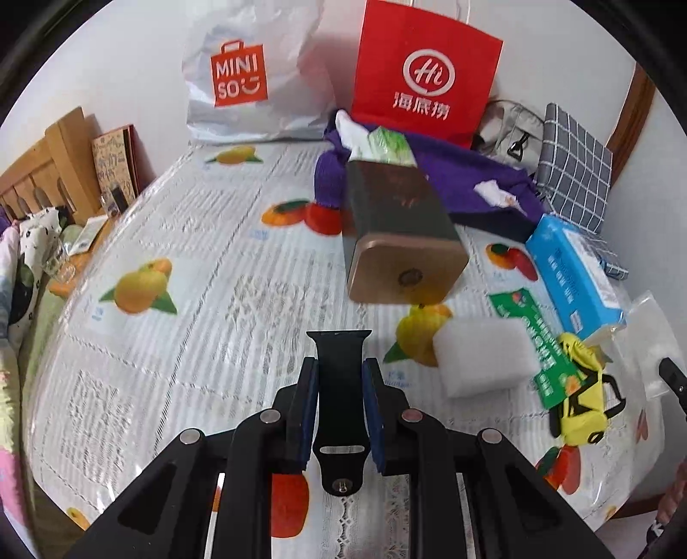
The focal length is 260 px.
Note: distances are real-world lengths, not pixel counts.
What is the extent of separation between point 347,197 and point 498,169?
1.220ft

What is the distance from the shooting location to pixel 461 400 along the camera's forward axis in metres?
0.164

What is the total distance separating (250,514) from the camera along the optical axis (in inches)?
1.53

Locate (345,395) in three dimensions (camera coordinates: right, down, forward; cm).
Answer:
(0.3, 4.3, 11.3)

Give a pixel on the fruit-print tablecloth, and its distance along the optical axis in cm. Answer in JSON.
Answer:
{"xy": [193, 258], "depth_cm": 20.9}

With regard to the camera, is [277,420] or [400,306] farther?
[400,306]

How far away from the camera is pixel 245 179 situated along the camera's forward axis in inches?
11.30

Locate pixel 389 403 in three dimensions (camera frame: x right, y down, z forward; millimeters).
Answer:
(17, 35, 83)

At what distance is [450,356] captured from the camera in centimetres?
15.9

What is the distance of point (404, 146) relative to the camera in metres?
0.279

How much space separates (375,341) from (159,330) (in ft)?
0.537

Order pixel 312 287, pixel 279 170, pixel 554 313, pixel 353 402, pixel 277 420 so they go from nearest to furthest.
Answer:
pixel 277 420
pixel 353 402
pixel 312 287
pixel 554 313
pixel 279 170

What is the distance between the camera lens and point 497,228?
278mm

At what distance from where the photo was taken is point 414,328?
0.643ft

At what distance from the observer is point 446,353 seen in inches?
6.46

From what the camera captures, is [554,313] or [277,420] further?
[554,313]

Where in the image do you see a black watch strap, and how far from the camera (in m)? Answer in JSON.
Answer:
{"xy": [341, 400], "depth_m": 0.112}

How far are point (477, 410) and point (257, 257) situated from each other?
21.4cm

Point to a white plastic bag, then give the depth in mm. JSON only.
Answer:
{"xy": [241, 82], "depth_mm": 250}

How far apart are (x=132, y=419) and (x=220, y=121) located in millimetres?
406
